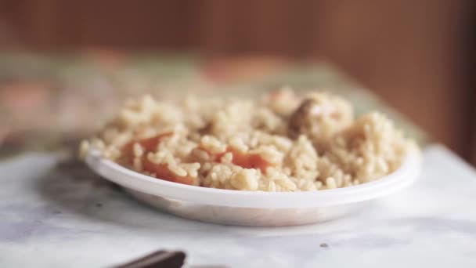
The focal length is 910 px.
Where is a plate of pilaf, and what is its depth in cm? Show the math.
Pixel: (254, 157)
Opposite edges: (80, 152), (418, 161)
Apparent size = sqrt((418 - 80)**2 + (161 - 152)**2) = 338 px
Real size ~ 18.1 cm
Depth = focal length * real size / apparent size = 910 * 18.1 / 338 = 48.7 cm
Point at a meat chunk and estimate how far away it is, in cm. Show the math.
Pixel: (320, 117)
Opposite edges: (288, 129), (351, 106)
Apparent size = sqrt((351 - 288)**2 + (129 - 106)**2) = 67 px
Real size ~ 3.8 cm
Depth = focal length * real size / apparent size = 910 * 3.8 / 67 = 51.6 cm
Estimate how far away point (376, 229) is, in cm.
47.0
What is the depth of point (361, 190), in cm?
46.2
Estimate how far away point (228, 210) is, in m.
0.46
